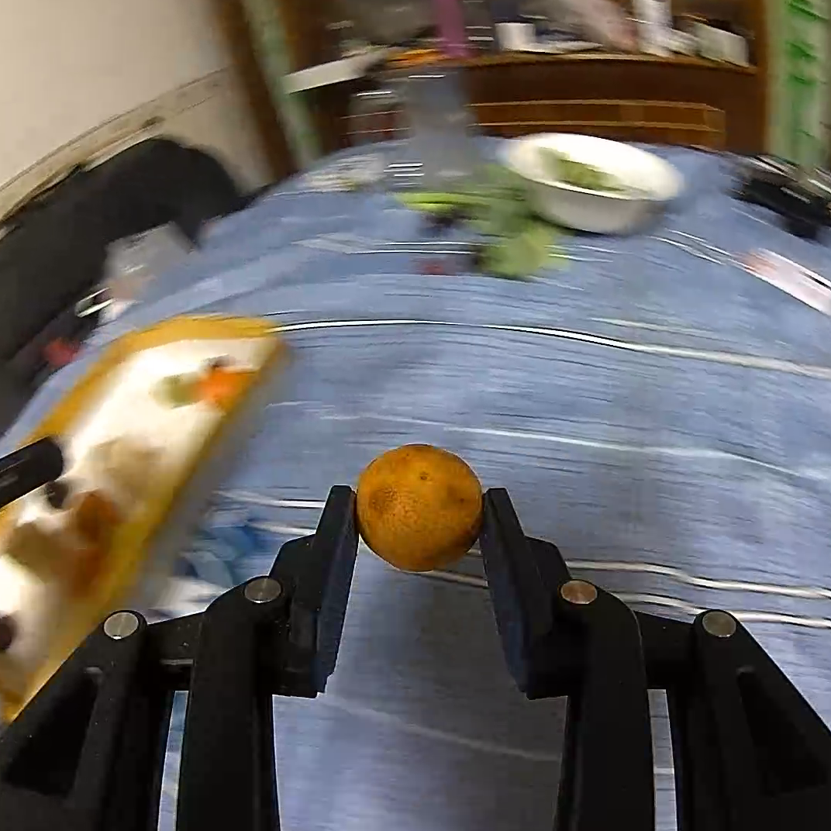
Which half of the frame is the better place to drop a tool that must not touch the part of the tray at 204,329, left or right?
Right.
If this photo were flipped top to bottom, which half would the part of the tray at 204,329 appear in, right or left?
Left.
